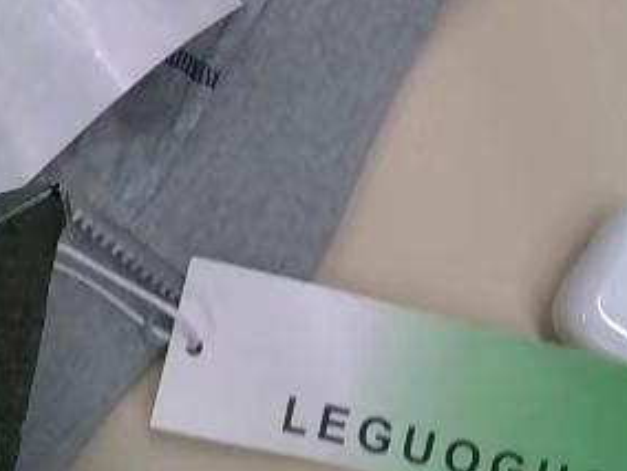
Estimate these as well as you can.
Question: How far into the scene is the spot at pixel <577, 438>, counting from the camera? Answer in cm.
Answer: Around 20.0 cm.

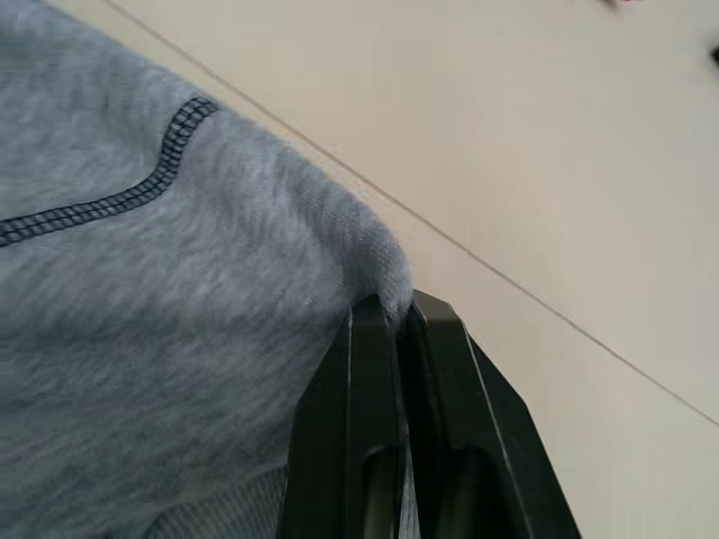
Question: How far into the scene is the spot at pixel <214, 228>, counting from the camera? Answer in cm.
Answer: Around 9.4 cm.

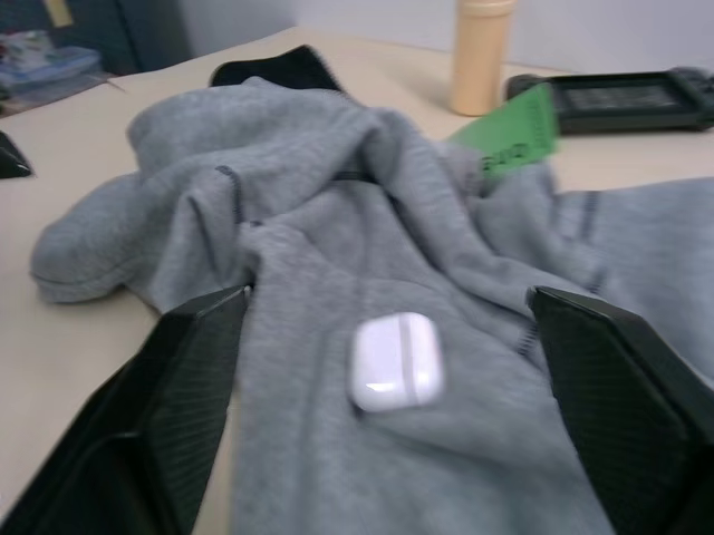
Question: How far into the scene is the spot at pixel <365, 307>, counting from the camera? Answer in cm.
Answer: Around 19.6 cm.

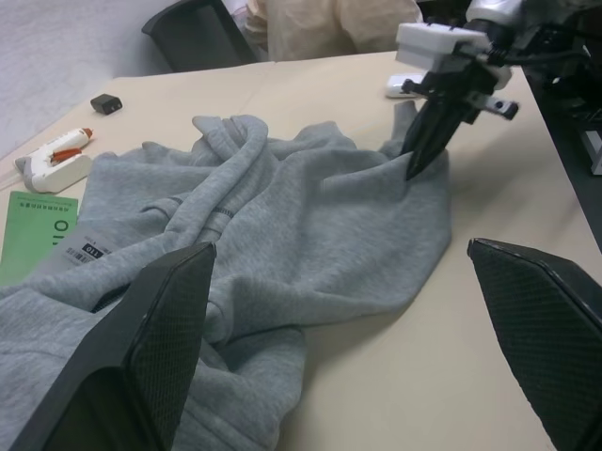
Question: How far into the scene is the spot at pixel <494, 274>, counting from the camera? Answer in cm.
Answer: Around 9.0 cm.

